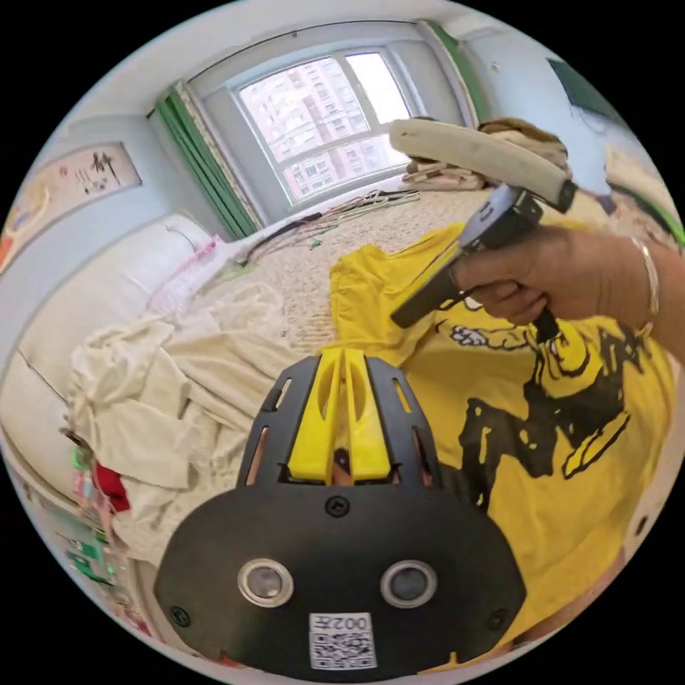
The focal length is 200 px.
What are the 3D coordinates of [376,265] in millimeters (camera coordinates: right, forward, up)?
(61, 382, 170)

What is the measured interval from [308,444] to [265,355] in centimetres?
22.1

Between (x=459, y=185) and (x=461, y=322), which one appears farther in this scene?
(x=459, y=185)

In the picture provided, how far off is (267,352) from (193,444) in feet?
0.52

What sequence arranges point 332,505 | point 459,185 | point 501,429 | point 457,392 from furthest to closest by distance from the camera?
point 459,185 > point 457,392 > point 501,429 > point 332,505

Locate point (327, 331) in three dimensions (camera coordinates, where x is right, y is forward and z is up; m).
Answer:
(-0.029, 0.317, 0.029)

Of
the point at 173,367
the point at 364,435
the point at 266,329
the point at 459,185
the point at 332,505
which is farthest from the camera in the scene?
the point at 459,185

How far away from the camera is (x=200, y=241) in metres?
1.20

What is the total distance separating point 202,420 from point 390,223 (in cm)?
67.2

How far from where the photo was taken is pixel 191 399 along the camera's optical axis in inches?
8.57

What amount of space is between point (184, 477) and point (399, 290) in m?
0.43

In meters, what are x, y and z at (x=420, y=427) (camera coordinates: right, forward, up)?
(0.030, 0.074, -0.031)

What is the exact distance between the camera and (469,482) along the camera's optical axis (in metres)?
0.13

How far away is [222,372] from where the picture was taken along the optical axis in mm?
245

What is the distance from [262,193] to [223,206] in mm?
458

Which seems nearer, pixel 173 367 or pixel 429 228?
pixel 173 367

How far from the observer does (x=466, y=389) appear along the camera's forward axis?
0.17 meters

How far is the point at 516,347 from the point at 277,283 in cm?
56.0

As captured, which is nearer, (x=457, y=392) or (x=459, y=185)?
(x=457, y=392)

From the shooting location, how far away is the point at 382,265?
379 mm

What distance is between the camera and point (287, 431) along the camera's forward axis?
7.1 cm

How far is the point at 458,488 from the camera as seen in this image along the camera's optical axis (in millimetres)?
128

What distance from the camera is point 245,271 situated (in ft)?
2.50
